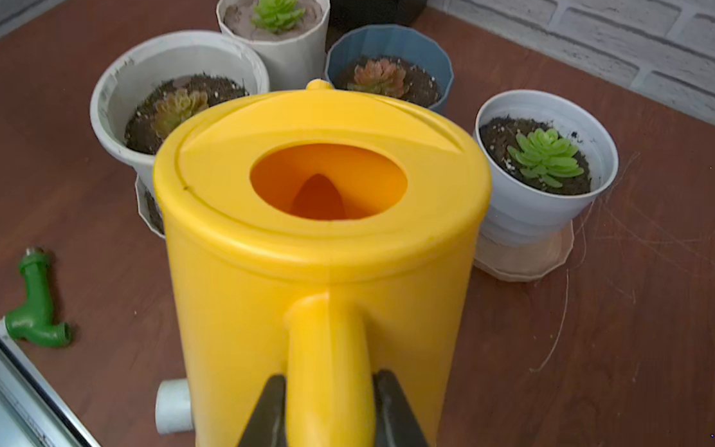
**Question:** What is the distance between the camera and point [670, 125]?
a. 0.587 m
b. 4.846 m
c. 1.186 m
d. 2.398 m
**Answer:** a. 0.587 m

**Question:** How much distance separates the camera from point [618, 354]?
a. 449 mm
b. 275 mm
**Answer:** a. 449 mm

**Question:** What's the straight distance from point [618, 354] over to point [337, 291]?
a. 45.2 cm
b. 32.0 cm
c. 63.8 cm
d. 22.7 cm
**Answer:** a. 45.2 cm

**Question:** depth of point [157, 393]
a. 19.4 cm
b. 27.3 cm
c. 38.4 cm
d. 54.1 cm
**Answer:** c. 38.4 cm

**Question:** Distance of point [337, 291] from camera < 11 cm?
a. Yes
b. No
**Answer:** a. Yes

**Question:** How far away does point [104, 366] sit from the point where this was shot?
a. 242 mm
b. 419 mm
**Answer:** b. 419 mm

